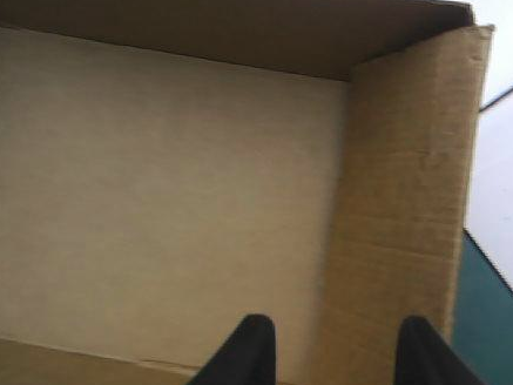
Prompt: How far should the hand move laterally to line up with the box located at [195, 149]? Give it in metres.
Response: left 0.079

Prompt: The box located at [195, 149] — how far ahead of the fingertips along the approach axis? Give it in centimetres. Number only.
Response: 22.1

